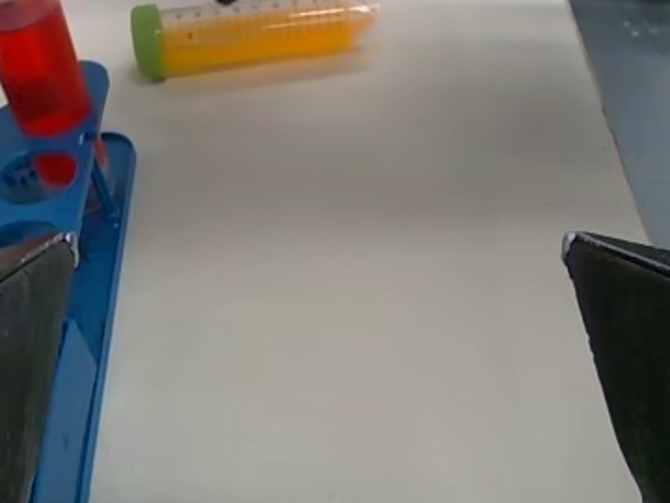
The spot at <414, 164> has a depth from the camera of 29.8 cm.
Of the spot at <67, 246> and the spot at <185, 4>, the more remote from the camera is the spot at <185, 4>.
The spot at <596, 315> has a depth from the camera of 9.9 cm.
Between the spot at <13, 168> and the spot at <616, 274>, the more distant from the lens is the spot at <13, 168>.
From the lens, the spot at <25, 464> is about 7.7 cm away.
